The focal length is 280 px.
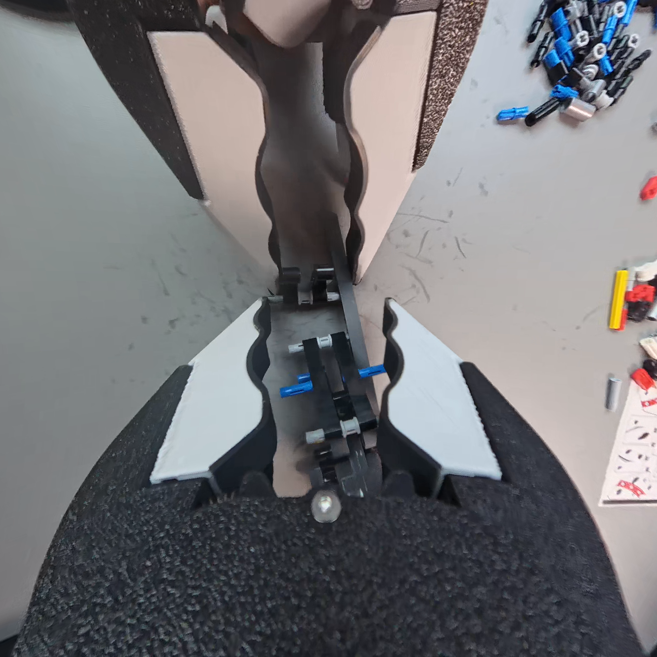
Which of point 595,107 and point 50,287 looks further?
point 595,107

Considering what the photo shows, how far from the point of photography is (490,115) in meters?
0.158

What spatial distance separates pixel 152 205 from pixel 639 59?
286 millimetres

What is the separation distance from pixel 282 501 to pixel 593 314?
0.240 meters

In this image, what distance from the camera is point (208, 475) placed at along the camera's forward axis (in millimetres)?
61

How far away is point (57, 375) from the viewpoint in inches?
5.76

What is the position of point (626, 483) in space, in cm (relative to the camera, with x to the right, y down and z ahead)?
(23.9, 12.4, 22.1)

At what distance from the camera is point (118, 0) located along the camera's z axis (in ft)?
0.197

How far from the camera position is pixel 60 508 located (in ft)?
0.515

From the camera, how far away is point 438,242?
0.545 ft

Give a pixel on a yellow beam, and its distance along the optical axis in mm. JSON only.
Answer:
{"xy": [618, 300], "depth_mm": 186}

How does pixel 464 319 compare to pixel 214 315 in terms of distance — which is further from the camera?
pixel 464 319

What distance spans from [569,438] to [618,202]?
0.544ft

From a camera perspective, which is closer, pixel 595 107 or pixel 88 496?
pixel 88 496

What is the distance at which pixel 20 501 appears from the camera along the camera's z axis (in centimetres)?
15.3

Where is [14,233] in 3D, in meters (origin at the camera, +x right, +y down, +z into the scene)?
(-0.152, -0.046, 0.133)

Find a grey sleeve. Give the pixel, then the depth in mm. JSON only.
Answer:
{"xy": [613, 394], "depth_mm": 200}

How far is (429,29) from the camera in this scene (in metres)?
0.074

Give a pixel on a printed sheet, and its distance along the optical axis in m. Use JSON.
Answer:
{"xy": [632, 455], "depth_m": 0.217}

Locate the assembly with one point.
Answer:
[334,384]

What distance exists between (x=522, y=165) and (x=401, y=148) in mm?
119
